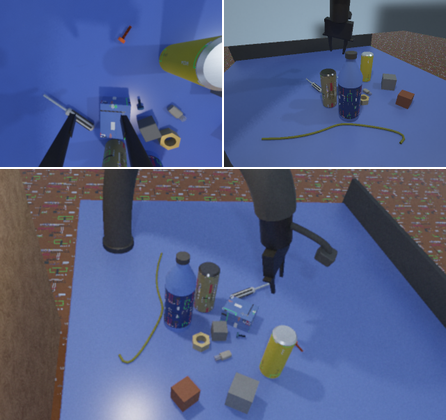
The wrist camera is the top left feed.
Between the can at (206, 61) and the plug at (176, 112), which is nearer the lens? The can is the nearer one.
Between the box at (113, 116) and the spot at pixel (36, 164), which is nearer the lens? The box at (113, 116) is the nearer one.
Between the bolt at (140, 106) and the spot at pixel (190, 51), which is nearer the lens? The spot at pixel (190, 51) is the nearer one.
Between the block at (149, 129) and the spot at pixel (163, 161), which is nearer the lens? The block at (149, 129) is the nearer one.
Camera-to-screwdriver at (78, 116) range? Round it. I'd estimate 28 centimetres.
